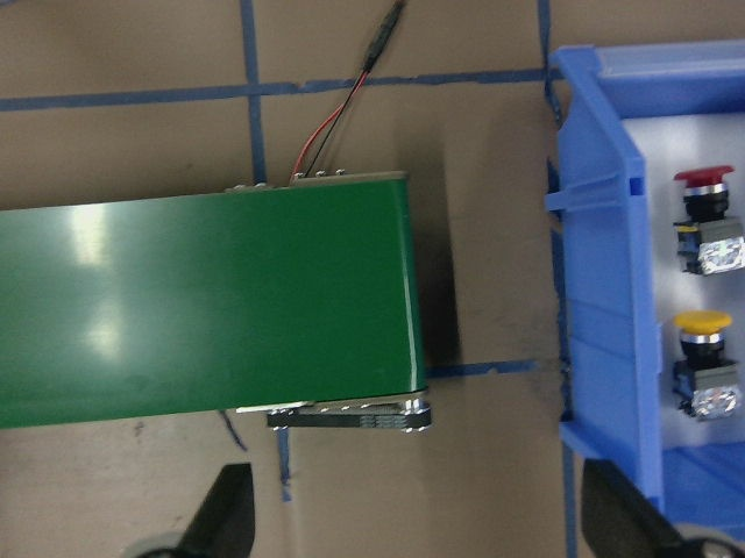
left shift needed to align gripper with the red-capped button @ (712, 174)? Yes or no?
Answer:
No
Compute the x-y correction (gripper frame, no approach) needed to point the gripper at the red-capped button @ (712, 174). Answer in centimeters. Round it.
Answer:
23 cm right, then 11 cm up
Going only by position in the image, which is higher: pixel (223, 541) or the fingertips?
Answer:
The fingertips
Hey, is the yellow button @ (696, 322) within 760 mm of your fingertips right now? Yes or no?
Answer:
Yes
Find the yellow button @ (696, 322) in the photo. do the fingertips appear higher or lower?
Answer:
Lower
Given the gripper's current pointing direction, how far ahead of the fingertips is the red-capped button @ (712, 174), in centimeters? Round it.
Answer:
24 cm
